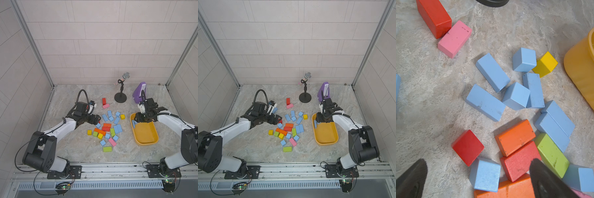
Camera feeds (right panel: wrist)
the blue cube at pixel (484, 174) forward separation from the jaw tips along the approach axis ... 3 centimetres.
